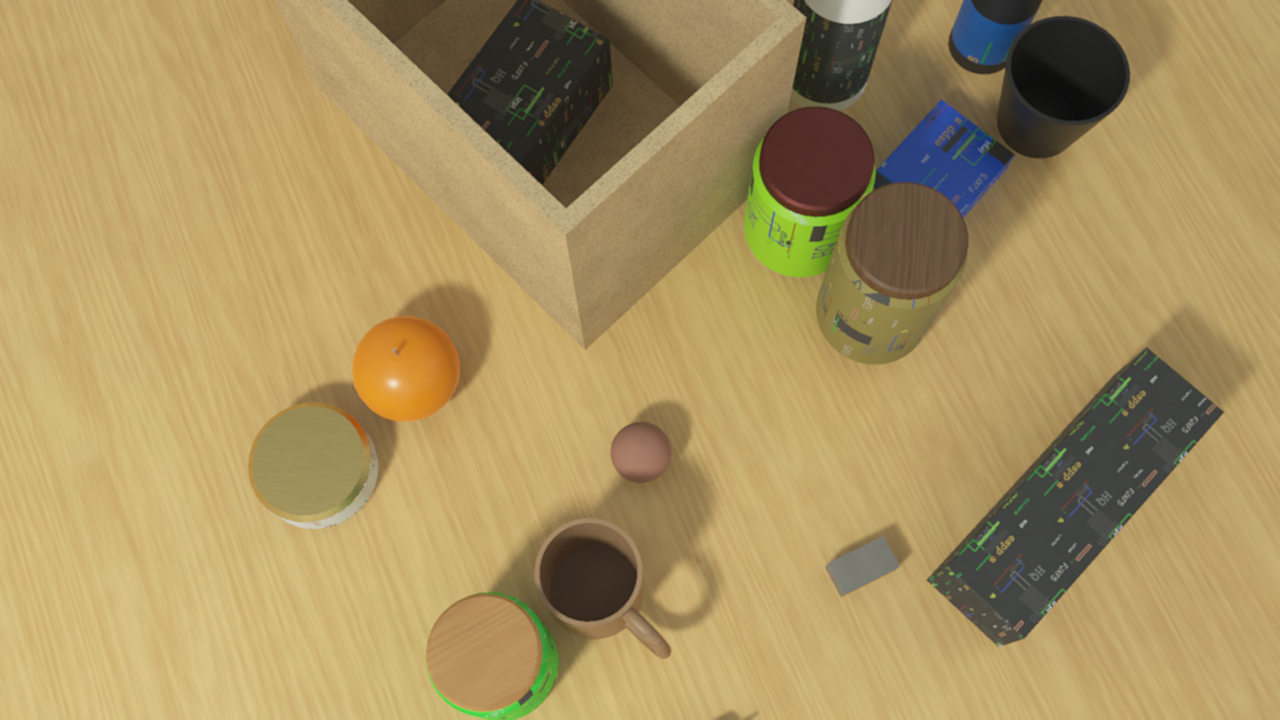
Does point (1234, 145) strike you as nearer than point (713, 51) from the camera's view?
No

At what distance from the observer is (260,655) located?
0.89m

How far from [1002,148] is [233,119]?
1.930ft

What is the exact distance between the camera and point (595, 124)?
3.296ft

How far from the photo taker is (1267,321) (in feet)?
3.13

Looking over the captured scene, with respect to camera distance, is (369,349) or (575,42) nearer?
(369,349)

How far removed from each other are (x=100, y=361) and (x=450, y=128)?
36.5cm

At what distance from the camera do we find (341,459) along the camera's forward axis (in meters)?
0.90

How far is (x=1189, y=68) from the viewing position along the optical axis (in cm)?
101.6

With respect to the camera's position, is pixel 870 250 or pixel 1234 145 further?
pixel 1234 145

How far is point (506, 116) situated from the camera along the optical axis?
0.93 m

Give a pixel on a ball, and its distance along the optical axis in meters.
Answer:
[641,452], 0.888 meters

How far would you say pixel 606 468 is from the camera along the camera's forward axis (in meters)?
0.93

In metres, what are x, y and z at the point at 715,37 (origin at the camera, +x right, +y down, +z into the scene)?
(0.051, -0.216, 0.871)

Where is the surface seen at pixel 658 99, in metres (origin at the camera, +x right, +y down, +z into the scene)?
(0.014, -0.202, 1.010)

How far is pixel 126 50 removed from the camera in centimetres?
103.2

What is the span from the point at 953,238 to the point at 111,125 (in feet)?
2.12

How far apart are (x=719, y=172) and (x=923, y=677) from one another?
369 millimetres
